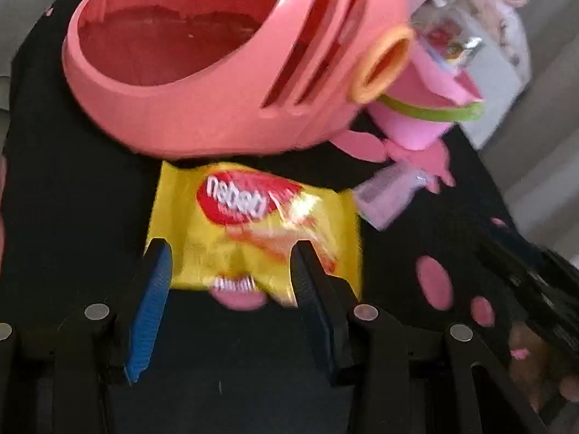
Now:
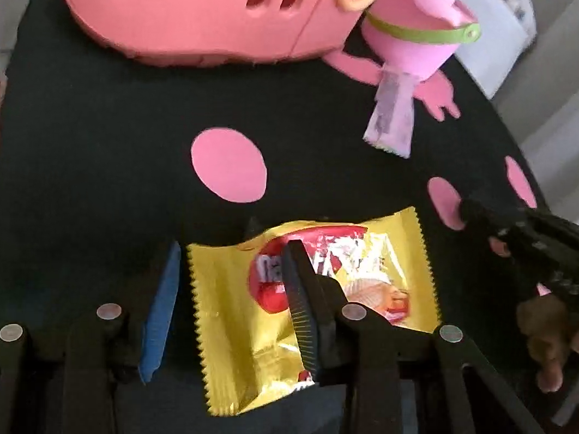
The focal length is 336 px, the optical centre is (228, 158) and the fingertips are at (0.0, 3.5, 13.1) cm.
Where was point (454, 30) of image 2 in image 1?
[459, 108]
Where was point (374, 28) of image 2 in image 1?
[380, 103]
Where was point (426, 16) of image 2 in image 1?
[431, 94]
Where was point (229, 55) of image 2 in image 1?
[236, 153]
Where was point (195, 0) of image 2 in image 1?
[210, 102]
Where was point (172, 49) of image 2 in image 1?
[179, 149]
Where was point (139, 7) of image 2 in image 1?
[149, 108]
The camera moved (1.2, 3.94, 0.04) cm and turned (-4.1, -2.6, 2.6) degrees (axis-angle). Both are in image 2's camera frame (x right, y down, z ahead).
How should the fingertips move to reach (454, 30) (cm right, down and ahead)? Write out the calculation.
Same point in image 1: (459, 108)
Lens distortion: too large to triangulate
Depth ~ 21.1 cm
Right of the camera ~ 18.3 cm
Down from the camera ~ -10.3 cm
Offset = (right, down, depth) - fingertips = (18.3, -10.3, 21.1) - (0.0, 3.5, 13.1) = (18.3, -13.8, 8.0) cm
Would the fingertips close on that exact spot? no
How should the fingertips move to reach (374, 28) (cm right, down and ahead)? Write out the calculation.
Same point in image 1: (380, 103)
Lens distortion: too large to triangulate
Depth ~ 27.1 cm
Right of the camera ~ 13.4 cm
Down from the camera ~ -11.9 cm
Offset = (right, down, depth) - fingertips = (13.4, -11.9, 27.1) - (0.0, 3.5, 13.1) = (13.4, -15.4, 14.0) cm
Would the fingertips close on that exact spot? no
